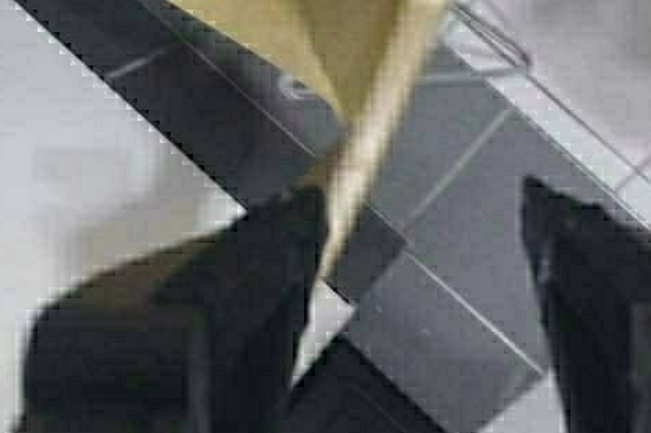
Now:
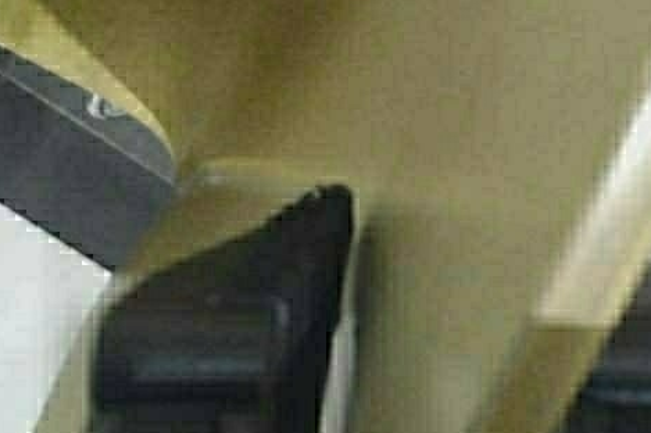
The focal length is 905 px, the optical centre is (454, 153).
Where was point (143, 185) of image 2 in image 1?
[289, 143]
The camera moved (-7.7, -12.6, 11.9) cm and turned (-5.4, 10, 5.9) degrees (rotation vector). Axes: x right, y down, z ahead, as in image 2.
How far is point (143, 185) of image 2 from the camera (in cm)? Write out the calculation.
In image 1: (289, 143)
Lens distortion: small
Without the rotation = (289, 143) rotated by (5.4, -10, -5.9) degrees = (113, 81)
Shift in y = 81 - 185 = -104 px
Pixels from centre = 81 - 153 = -72 px
Depth = (focal length * move down - pixels from centre * move ahead) / shift = (905 * (-12.6) - (-72) * 11.9) / (-104) = (-11403 - (-856.8)) / (-104) = -10546.2 / (-104) = 101.4 cm
